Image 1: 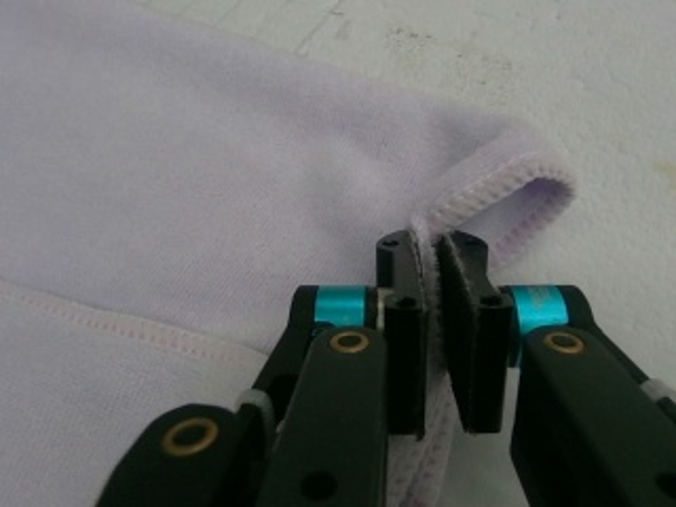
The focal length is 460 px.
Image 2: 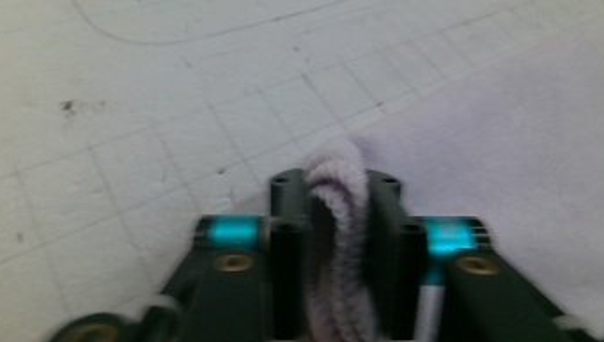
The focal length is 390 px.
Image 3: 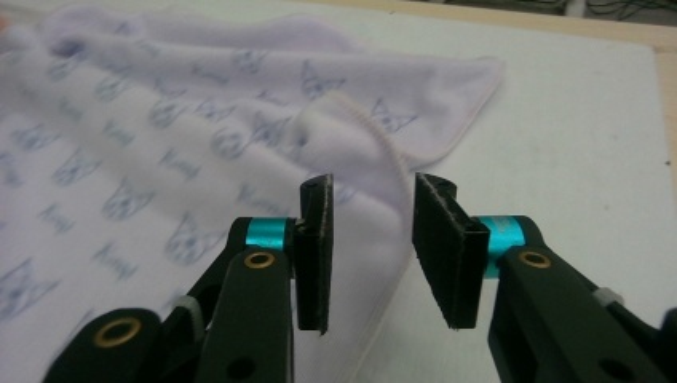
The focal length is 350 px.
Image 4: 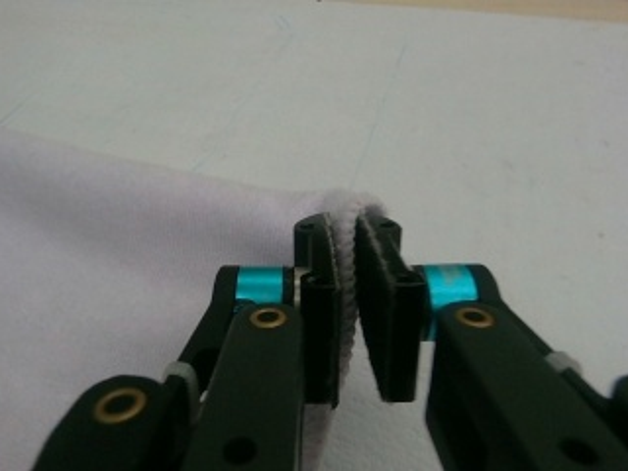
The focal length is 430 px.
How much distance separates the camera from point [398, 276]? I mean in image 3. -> 13.9 centimeters from the camera.
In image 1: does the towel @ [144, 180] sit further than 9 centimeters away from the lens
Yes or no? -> yes
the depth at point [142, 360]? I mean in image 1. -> 11.9 centimeters or so.
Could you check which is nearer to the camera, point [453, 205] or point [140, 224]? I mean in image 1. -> Point [453, 205], it seems.
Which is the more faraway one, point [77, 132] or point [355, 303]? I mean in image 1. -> I think point [77, 132].
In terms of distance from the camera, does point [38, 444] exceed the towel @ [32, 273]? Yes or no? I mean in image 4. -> no
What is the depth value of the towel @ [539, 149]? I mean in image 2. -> That's 15.0 centimeters.
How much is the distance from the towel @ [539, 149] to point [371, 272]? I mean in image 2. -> I'd say 10.2 centimeters.
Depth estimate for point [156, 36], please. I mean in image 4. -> Roughly 28.3 centimeters from the viewpoint.
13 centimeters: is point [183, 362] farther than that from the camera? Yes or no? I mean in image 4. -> no
